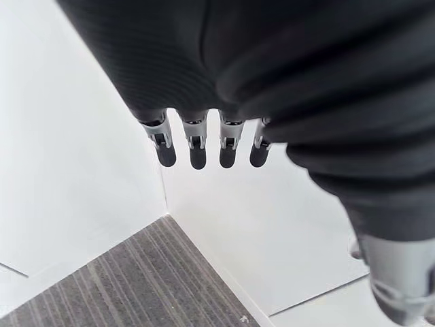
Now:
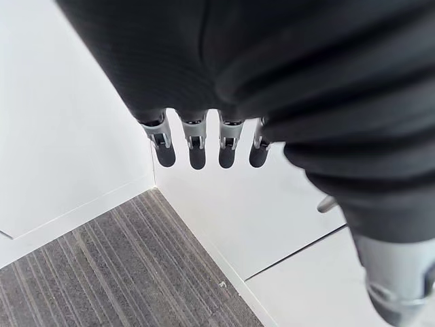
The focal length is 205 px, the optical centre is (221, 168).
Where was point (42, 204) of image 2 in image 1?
[56, 241]
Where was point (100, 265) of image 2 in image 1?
[114, 300]
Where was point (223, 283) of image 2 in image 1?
[245, 317]
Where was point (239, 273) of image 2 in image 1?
[262, 307]
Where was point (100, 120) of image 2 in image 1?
[110, 154]
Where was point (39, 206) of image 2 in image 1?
[53, 242]
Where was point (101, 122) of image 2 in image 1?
[110, 157]
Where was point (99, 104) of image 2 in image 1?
[107, 140]
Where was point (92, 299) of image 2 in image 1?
out of view
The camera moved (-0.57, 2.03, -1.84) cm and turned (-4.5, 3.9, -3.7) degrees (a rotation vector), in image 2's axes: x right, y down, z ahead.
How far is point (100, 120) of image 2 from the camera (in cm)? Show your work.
In image 1: (110, 154)
Lens distortion: small
Without the rotation = (110, 154) rotated by (4.5, -3.9, 3.7) degrees = (92, 129)
Parallax in y = 129 - 120 = 9 px, too small to triangulate
Estimated depth: about 38.4 cm
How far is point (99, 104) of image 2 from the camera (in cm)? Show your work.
In image 1: (107, 140)
Lens distortion: small
Without the rotation = (107, 140) rotated by (4.5, -3.9, 3.7) degrees = (89, 114)
Parallax in x = 89 - 99 = -10 px
Pixels from centre = 89 - 221 = -132 px
Depth = (focal length * move right - pixels from centre * move ahead) / parallax = (205 * (-0.57) - (-132) * (-1.84)) / (-10) = (-116.85 - 242.88) / (-10) = -359.73 / (-10) = 36.0 cm
